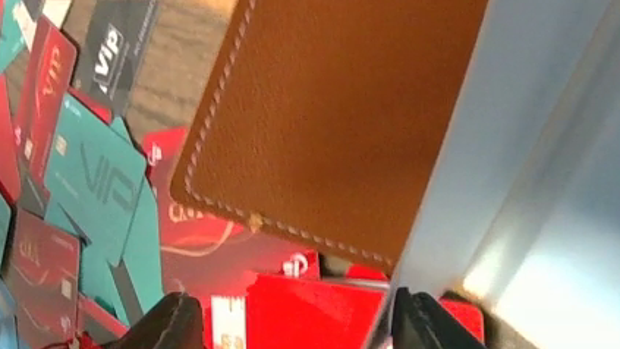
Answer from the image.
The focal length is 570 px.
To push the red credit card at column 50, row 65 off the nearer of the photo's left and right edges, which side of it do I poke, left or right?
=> Right.
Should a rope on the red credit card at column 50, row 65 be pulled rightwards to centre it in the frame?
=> Yes.
